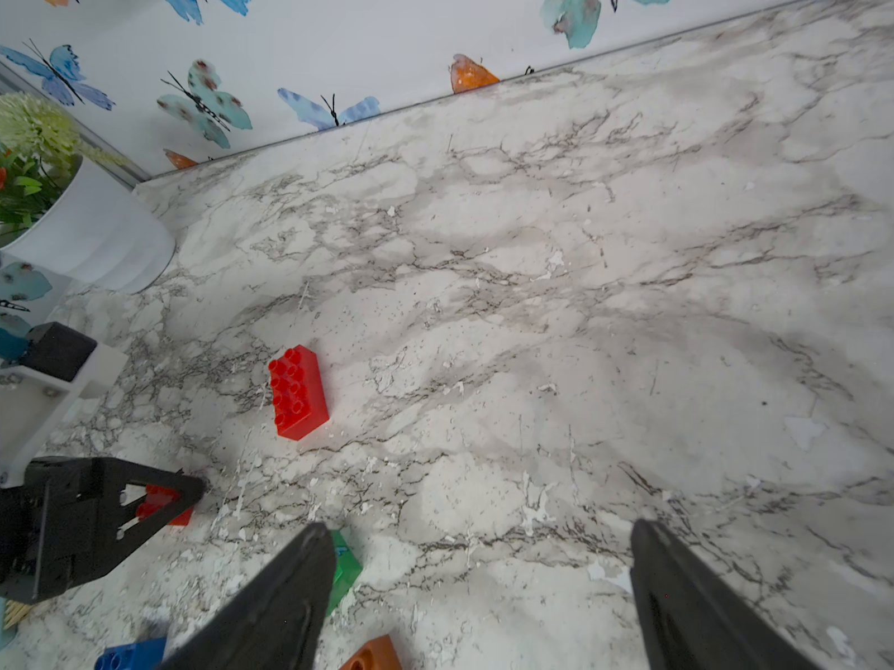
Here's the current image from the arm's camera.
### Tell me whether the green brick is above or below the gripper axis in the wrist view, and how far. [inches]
Down: 5.2 inches

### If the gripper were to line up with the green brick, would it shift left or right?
Left

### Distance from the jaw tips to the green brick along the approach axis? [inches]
Approx. 3.2 inches

